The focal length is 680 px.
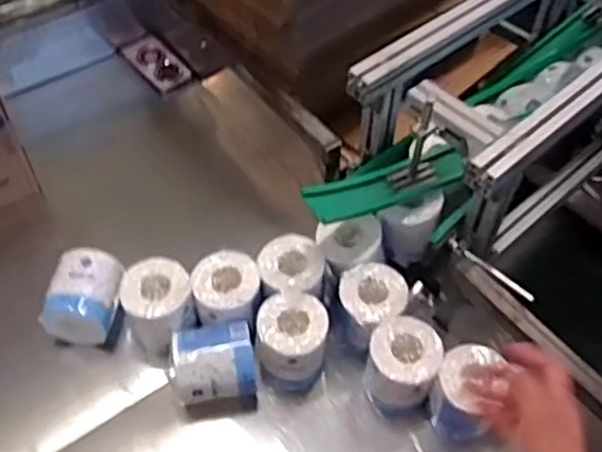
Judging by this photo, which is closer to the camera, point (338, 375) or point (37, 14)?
point (338, 375)

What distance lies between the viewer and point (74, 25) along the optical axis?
4.485ft

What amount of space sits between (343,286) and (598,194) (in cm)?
175.5

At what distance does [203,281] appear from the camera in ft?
3.187

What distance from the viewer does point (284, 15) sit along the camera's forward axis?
1109 millimetres

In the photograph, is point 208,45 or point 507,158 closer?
point 507,158

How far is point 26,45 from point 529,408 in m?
1.192

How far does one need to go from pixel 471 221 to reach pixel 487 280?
0.374 feet

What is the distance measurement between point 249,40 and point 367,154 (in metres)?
0.363

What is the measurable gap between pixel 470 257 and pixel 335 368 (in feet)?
0.935

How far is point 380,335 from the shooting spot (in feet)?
3.051

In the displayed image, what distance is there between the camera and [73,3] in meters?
1.345

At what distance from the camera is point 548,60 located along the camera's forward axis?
1.223 metres

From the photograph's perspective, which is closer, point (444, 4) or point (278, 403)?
point (278, 403)

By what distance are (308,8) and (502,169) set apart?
468mm

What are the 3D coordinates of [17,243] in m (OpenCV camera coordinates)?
(-0.494, 0.030, 1.184)

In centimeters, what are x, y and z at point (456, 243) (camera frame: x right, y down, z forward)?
(23.7, 2.7, 102.6)

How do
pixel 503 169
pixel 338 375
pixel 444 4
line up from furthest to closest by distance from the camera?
pixel 444 4
pixel 338 375
pixel 503 169

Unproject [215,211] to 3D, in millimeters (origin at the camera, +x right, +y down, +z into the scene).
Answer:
(-282, -47, 2246)

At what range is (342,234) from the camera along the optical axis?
1.020 meters

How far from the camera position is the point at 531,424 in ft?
1.595

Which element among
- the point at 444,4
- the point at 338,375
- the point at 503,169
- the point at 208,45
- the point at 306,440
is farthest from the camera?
the point at 444,4

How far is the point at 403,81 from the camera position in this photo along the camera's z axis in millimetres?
1035
